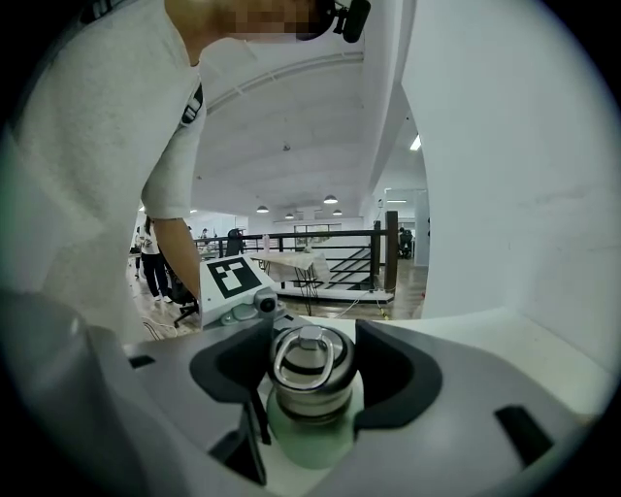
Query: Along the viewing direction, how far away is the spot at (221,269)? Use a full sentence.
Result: Along the camera's viewing axis, the spot at (221,269) is 0.136 m out.
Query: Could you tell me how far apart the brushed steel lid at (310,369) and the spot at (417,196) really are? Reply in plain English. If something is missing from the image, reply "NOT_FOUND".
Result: Straight-line distance, the brushed steel lid at (310,369) to the spot at (417,196): 5.128 m.
